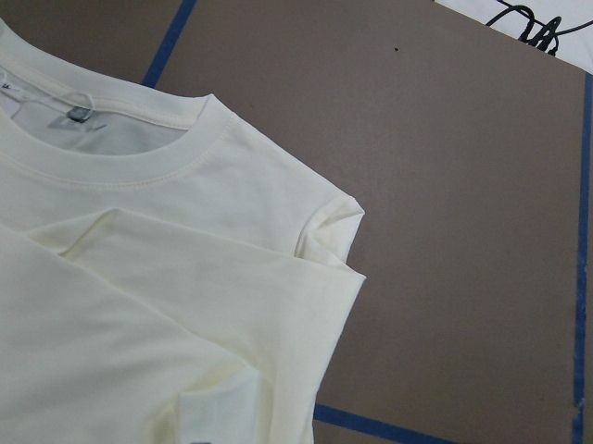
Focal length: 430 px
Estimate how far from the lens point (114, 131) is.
The z-distance from the camera to point (114, 131) is 12.1 inches.
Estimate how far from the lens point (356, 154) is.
The z-distance from the camera to point (356, 154) is 14.1 inches.
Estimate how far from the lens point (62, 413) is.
The z-distance from the camera to point (62, 413) is 9.7 inches.
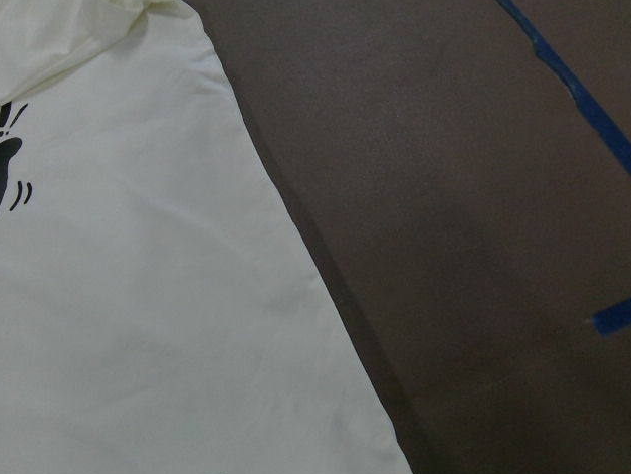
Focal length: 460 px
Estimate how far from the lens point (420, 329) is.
The z-distance from the camera to point (420, 329) is 8.8 inches.
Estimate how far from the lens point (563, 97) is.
The z-distance from the camera to point (563, 97) is 9.8 inches.
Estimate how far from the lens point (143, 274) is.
The z-distance from the camera to point (143, 274) is 10.5 inches.
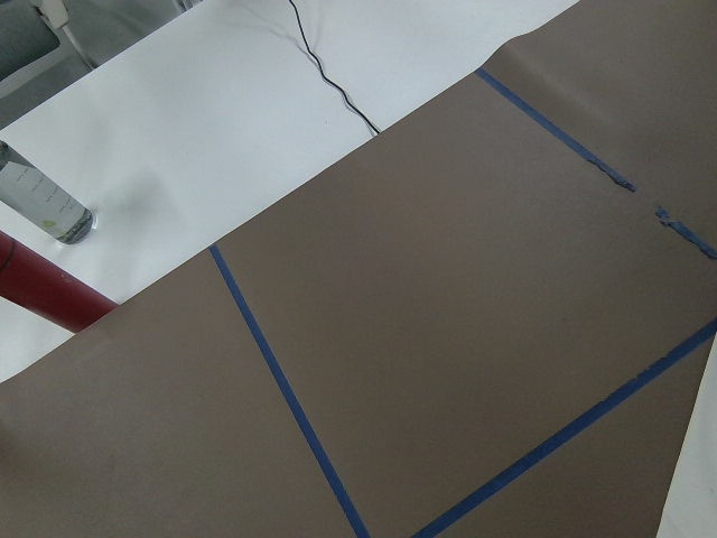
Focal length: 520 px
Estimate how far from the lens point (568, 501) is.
The z-distance from the camera to point (568, 501) is 16.4 inches.
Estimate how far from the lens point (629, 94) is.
The z-distance from the camera to point (629, 94) is 23.0 inches.
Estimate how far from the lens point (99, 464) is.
The z-distance from the camera to point (99, 464) is 21.4 inches.
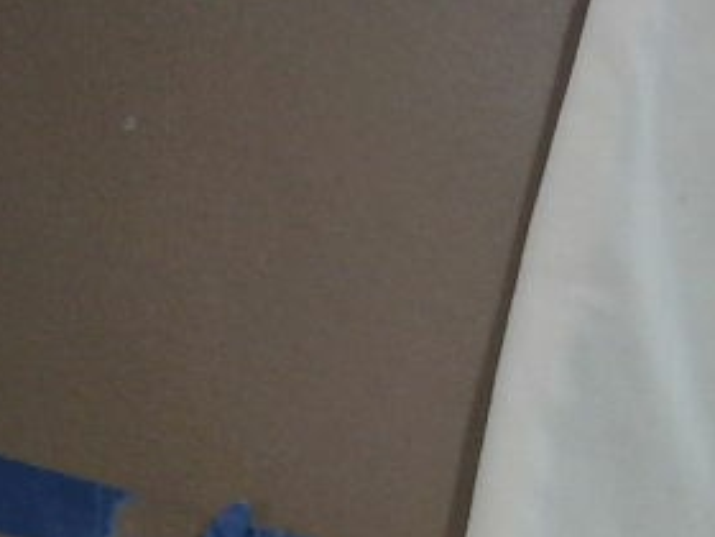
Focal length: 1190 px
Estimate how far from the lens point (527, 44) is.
The z-distance from the camera to point (527, 44) is 7.7 inches.
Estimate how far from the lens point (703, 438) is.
The z-distance from the camera to point (703, 438) is 7.3 inches.
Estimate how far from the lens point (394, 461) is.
The z-distance from the camera to point (394, 461) is 6.9 inches.
